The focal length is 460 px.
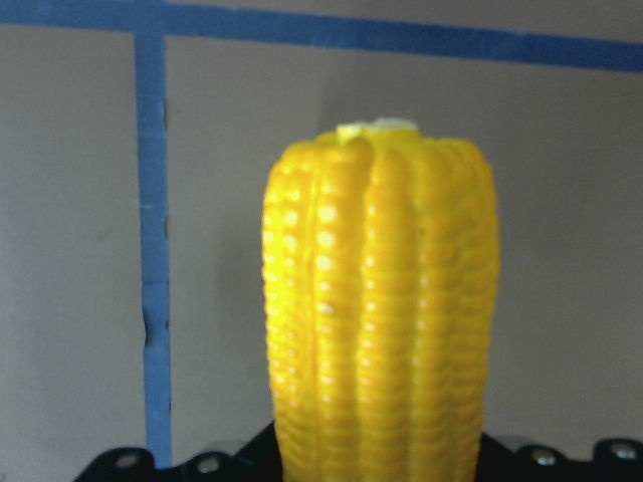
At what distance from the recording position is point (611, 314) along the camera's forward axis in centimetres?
18.1

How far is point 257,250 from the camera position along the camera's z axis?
16.7 centimetres

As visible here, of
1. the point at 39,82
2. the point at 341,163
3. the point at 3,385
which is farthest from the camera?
the point at 3,385

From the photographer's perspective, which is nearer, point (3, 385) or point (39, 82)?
point (39, 82)

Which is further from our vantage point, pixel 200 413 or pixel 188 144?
pixel 200 413

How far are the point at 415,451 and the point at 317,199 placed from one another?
51 millimetres

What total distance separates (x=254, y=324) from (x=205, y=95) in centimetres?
8.3

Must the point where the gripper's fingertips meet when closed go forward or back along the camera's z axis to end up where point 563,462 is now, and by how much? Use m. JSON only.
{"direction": "back", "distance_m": 0.058}

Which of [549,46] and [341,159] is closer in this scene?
[341,159]

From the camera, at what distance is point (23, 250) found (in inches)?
6.42

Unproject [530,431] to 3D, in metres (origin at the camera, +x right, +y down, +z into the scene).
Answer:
(0.085, 0.080, 0.193)

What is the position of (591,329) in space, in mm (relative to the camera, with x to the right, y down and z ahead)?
(104, 35, 182)

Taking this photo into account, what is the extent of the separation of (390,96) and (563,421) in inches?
5.91

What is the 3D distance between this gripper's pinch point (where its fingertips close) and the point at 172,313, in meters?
0.08

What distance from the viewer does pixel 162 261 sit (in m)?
0.17

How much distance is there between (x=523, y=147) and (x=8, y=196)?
178mm

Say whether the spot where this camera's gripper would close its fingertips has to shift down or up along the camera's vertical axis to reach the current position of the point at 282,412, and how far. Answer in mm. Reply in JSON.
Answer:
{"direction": "up", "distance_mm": 24}

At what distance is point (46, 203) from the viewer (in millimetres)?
159

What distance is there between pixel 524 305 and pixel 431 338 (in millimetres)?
114

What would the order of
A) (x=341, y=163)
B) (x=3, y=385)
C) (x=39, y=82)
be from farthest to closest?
(x=3, y=385) > (x=39, y=82) > (x=341, y=163)

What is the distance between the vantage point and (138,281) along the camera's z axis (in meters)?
0.17

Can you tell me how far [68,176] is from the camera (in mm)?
157

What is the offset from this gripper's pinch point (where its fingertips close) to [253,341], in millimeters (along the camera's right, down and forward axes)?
(-39, -20, 16)

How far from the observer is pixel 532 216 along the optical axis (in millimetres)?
169

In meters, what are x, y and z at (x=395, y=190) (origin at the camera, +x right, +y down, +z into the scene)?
(0.011, -0.008, 0.076)

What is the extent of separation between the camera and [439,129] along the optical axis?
159mm

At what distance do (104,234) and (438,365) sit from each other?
0.13 meters
